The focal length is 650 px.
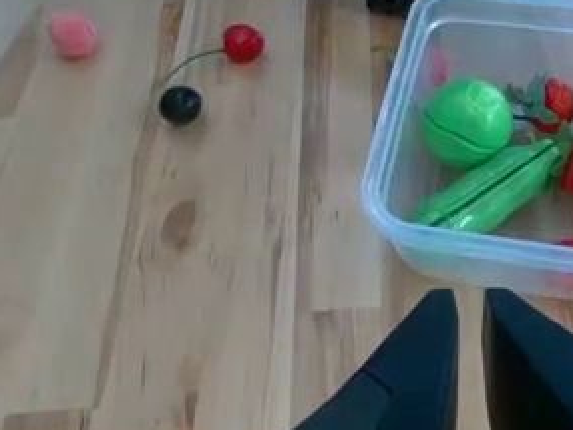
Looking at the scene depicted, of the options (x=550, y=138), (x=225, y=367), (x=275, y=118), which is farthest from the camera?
(x=275, y=118)

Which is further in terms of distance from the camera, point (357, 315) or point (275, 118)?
point (275, 118)

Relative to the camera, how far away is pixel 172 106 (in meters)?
0.41

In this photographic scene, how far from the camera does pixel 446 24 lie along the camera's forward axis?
0.38 metres

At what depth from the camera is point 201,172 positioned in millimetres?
396

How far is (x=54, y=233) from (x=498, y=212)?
0.24 m

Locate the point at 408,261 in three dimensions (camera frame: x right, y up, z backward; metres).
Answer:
(0.063, -0.024, -0.326)

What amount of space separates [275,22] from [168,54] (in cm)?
7.7

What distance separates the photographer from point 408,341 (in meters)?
0.08

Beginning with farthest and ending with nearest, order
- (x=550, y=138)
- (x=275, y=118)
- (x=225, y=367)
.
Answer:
(x=275, y=118) → (x=550, y=138) → (x=225, y=367)

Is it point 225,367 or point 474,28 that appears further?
point 474,28

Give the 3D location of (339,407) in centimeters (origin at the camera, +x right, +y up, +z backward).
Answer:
(0.6, -2.0, -6.7)

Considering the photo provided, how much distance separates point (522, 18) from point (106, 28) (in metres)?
0.29

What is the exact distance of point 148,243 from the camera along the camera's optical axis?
37.1 cm

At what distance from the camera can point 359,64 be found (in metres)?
0.43

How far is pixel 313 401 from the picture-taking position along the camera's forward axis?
0.31 metres

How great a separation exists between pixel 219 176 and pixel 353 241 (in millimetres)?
93

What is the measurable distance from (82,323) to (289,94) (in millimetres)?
182

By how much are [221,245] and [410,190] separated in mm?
109

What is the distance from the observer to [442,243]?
0.972 feet

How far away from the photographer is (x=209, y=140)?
409 millimetres

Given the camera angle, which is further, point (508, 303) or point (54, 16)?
point (54, 16)

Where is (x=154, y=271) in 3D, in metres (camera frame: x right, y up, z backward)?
(-0.068, -0.030, -0.361)
